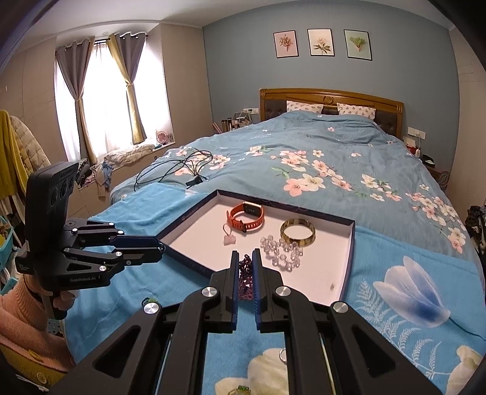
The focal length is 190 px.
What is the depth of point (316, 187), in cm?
55.8
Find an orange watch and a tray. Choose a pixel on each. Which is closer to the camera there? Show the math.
Orange watch: pixel (247, 207), depth ~ 36.9 cm
Tray: pixel (193, 239), depth ~ 32.9 cm
Depths: 32.9 < 36.9
Closer to the camera: tray
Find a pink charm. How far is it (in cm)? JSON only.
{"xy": [230, 239], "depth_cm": 31.3}
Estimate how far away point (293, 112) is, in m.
1.773
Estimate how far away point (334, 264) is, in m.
0.250
